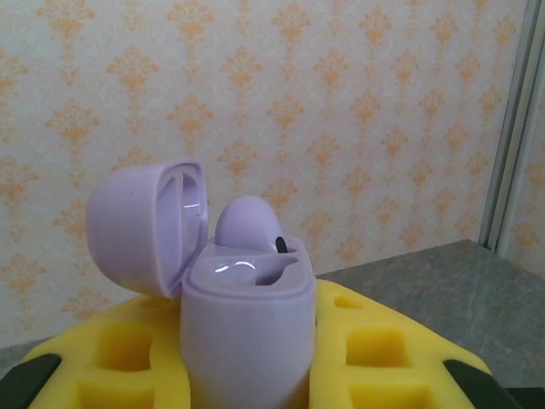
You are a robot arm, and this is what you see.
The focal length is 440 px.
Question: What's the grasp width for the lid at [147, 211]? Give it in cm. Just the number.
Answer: 2

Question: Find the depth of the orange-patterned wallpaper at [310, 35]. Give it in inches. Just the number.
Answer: 24

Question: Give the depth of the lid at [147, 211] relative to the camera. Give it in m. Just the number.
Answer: 0.06

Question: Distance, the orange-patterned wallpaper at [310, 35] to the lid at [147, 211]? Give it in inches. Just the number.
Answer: 23

